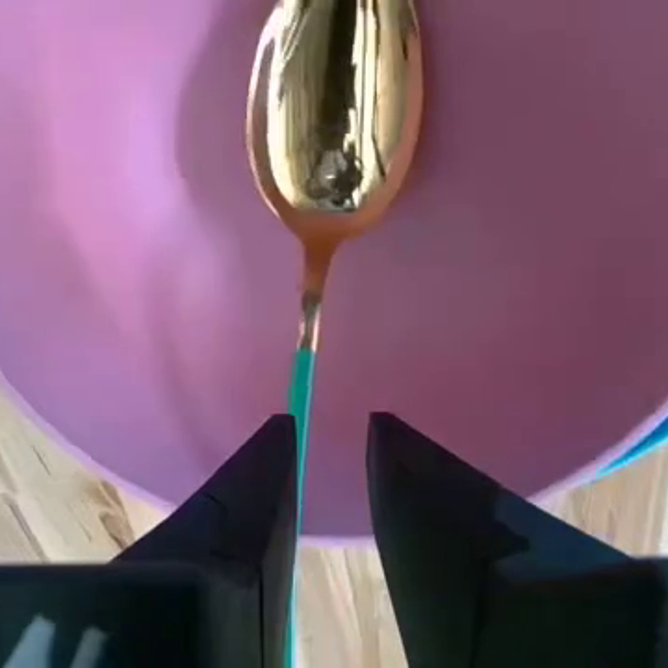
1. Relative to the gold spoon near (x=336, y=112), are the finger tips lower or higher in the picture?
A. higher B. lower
B
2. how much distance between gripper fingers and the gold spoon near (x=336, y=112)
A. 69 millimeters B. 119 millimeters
A
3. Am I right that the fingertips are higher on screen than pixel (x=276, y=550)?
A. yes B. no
A
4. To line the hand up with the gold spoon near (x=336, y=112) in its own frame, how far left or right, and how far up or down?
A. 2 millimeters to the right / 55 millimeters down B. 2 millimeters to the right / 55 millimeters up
B
